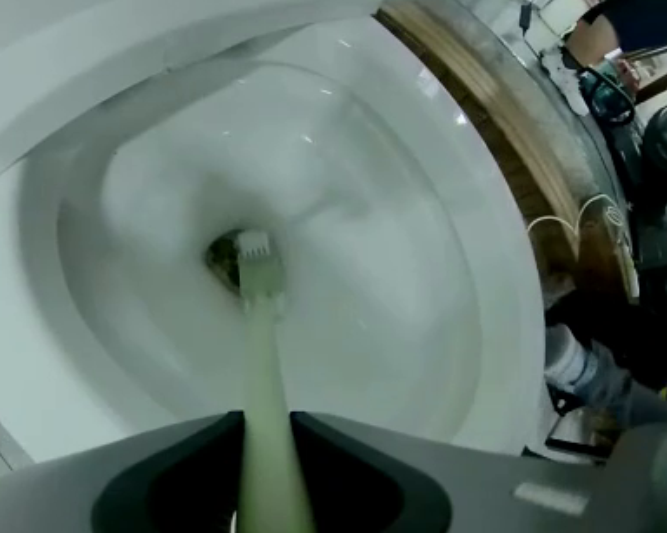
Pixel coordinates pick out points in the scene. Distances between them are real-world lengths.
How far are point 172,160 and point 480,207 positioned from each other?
0.264 m

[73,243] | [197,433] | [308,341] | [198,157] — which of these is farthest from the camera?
[308,341]

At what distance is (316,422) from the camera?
0.287 feet

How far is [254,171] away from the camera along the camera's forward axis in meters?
0.266

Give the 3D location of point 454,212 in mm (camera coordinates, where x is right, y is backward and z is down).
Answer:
(101, -220, -45)

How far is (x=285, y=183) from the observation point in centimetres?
28.1

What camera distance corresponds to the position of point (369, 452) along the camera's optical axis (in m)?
0.067

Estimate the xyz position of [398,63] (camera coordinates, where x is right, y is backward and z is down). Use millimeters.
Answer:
(62, -200, -170)

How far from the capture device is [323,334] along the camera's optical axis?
28.2 cm

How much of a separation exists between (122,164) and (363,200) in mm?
226

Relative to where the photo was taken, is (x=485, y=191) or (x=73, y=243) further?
(x=485, y=191)

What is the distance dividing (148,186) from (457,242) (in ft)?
0.901

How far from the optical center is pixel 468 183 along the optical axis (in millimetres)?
202

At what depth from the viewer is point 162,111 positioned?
17.1cm

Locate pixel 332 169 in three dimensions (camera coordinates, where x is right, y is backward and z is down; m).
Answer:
(0.001, -0.270, -0.100)

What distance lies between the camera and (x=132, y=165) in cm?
17.3

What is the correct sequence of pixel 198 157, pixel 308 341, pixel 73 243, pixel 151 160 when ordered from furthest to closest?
1. pixel 308 341
2. pixel 198 157
3. pixel 151 160
4. pixel 73 243

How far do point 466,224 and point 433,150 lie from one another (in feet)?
0.212

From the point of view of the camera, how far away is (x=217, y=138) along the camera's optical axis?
0.745 ft

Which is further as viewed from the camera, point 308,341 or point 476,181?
point 308,341

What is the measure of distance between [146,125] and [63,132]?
0.084m

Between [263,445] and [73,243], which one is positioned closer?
[263,445]

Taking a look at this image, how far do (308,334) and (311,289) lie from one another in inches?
2.04
